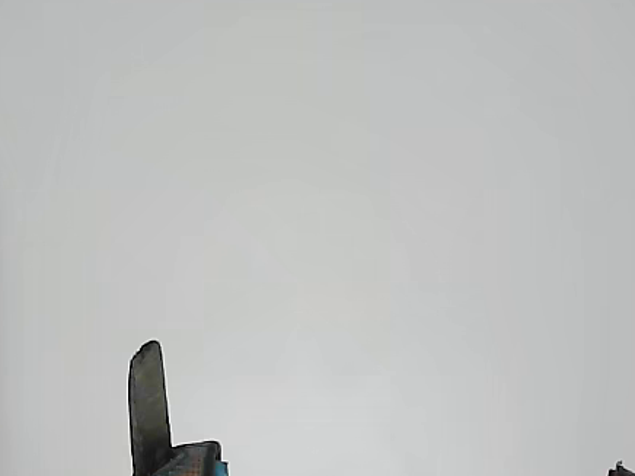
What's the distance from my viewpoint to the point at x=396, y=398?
294 mm
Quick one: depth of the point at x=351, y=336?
303 mm
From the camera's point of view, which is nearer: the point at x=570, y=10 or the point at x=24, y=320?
the point at x=24, y=320
